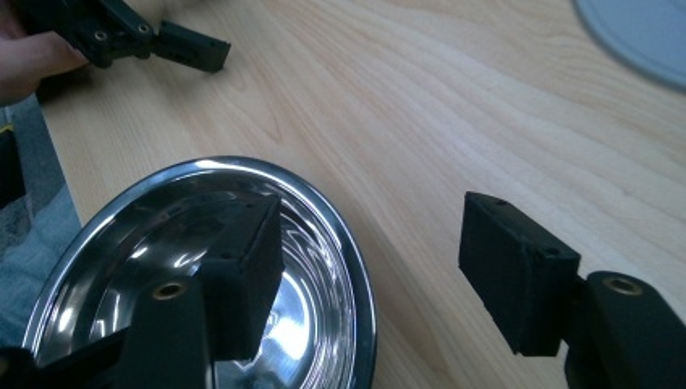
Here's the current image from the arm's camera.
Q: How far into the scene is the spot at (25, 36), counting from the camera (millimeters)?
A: The spot at (25, 36) sits about 218mm away.
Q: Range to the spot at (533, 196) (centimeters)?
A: The depth is 16.3cm.
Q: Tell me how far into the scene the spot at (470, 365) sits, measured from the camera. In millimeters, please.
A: It's roughly 143mm from the lens.
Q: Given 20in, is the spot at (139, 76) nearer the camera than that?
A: Yes.
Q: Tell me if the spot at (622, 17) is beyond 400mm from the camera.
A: No.
